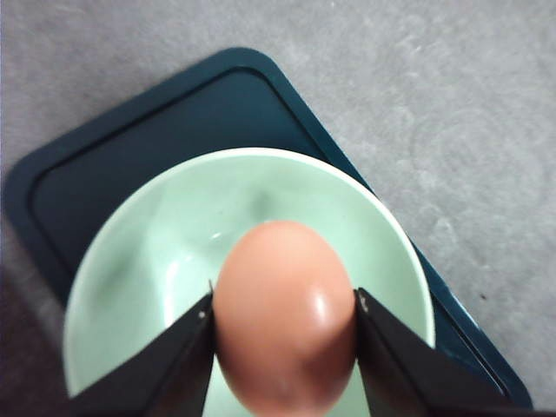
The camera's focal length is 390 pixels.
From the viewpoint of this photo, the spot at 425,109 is 255 mm away.
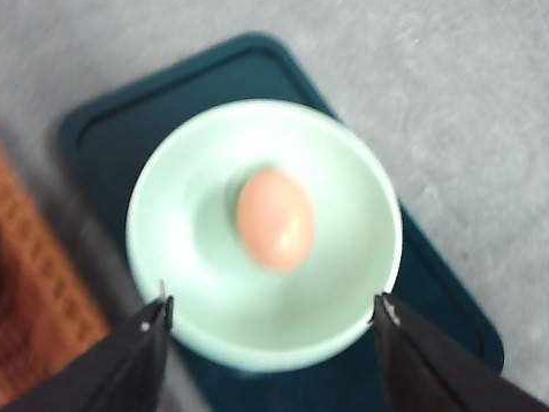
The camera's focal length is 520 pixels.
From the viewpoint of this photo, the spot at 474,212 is 352 mm away.
